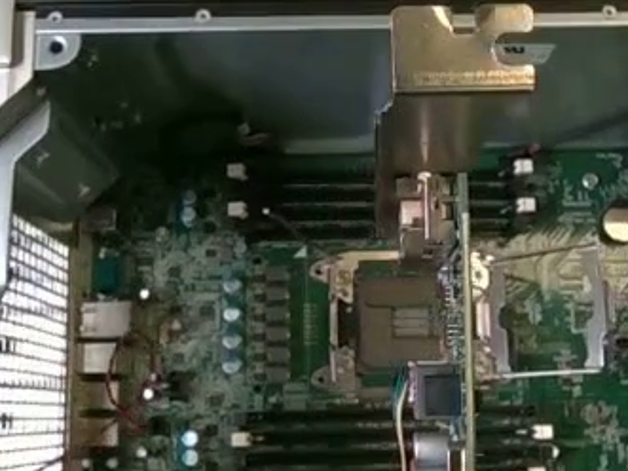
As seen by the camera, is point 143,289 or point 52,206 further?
point 143,289

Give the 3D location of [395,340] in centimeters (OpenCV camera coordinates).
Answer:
(4.2, 5.4, 37.9)

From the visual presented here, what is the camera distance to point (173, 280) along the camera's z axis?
394mm

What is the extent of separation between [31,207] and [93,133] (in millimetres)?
40

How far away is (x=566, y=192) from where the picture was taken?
396 mm

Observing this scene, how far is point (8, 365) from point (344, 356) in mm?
160

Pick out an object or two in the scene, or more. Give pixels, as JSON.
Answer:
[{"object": "gpu", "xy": [460, 316]}]

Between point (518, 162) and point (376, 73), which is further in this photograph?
point (518, 162)

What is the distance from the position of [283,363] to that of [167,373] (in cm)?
6.0

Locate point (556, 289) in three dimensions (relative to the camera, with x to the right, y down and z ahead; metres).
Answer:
(0.126, 0.028, 0.381)

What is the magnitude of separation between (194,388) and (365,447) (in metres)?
0.09

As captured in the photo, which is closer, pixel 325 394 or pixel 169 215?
pixel 325 394

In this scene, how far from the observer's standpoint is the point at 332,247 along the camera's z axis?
0.39 meters

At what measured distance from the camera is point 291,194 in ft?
1.31

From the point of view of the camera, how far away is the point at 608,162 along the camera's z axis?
399 mm

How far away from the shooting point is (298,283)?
39.0 centimetres

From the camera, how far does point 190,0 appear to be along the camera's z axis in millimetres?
262

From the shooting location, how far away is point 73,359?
355 millimetres
